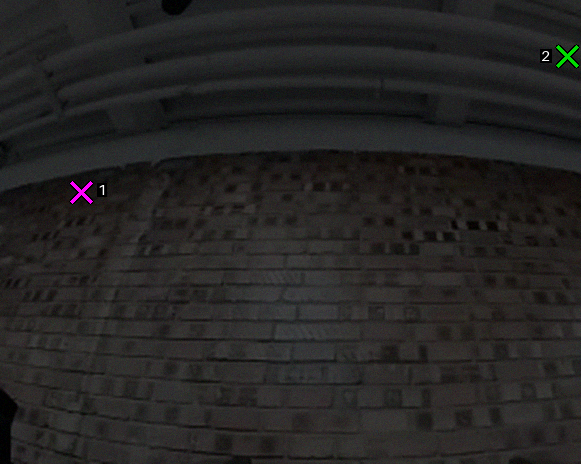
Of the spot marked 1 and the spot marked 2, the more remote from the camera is the spot marked 1.
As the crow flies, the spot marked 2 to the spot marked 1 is 2.21 m.
